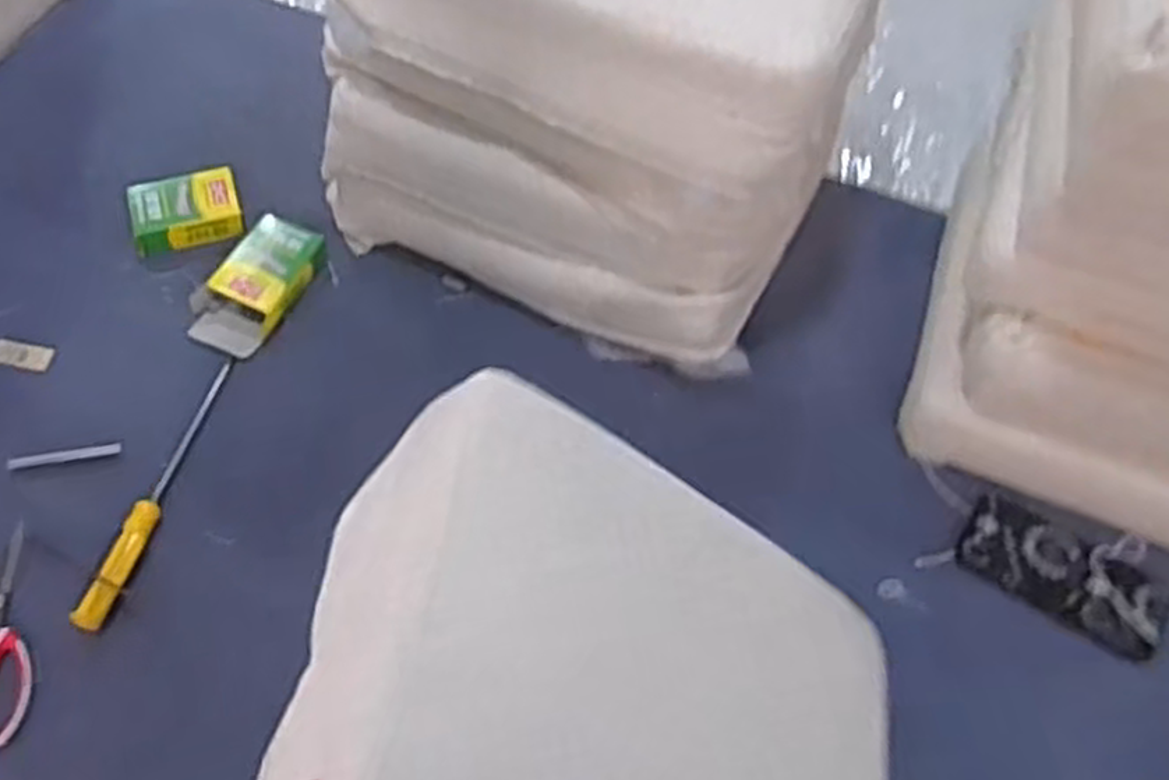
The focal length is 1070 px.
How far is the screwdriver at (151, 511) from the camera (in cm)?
95.8
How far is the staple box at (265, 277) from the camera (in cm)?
109.7
